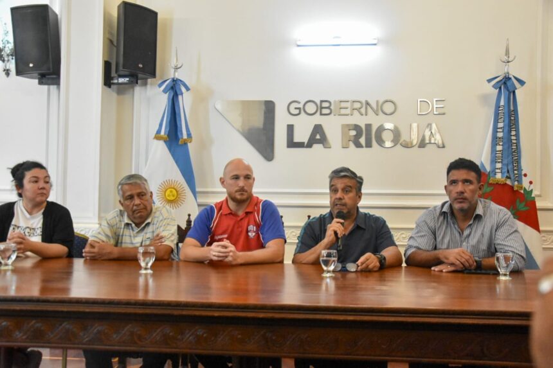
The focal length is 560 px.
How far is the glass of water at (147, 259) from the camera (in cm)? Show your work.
Edges: (146, 246), (146, 273)
Physical size across the line of sight ≈ 10.9 cm
Size in pixels = 273 - 246 = 27 px
Depth = focal length · physical size / size in pixels = 560 · 10.9 / 27 = 226.1 cm
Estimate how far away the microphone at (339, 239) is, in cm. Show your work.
Edges: (340, 210), (339, 250)
Physical size across the line of sight ≈ 20.1 cm
Size in pixels = √((340 - 339)² + (250 - 210)²) = 40 px
Depth = focal length · physical size / size in pixels = 560 · 20.1 / 40 = 281.4 cm
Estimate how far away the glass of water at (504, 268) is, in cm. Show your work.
Edges: (504, 252), (504, 280)
Physical size across the line of sight ≈ 10.6 cm
Size in pixels = 280 - 252 = 28 px
Depth = focal length · physical size / size in pixels = 560 · 10.6 / 28 = 212.0 cm
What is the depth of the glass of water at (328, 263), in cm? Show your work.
Edges: (328, 249), (328, 277)
Physical size across the line of sight ≈ 10.8 cm
Size in pixels = 277 - 249 = 28 px
Depth = focal length · physical size / size in pixels = 560 · 10.8 / 28 = 216.0 cm
